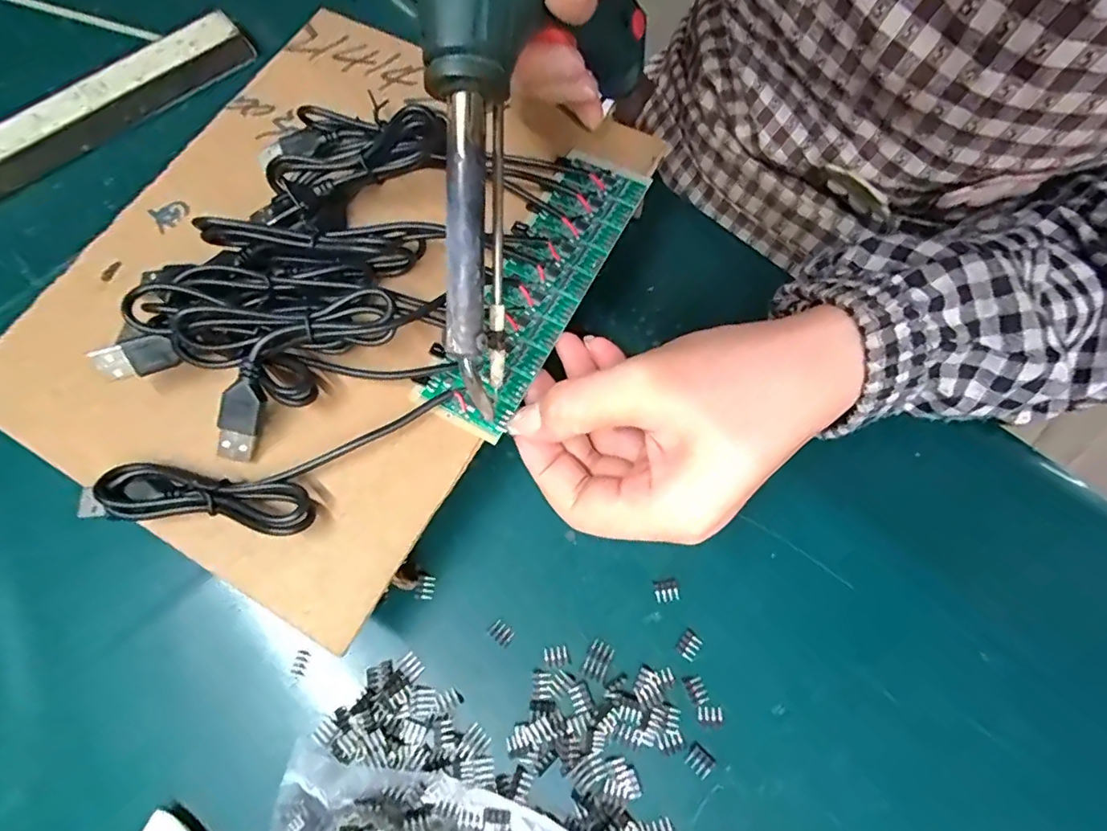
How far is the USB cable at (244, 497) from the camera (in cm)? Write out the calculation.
Edges: (81, 495), (422, 416)
Physical size: about 13.2 cm
Apparent size = sqrt((422 - 81)^2 + (495 - 416)^2) = 350 px
Focal length: about 550 px
Depth = focal length * physical size / apparent size = 550 * 13.2 / 350 = 20.7 cm
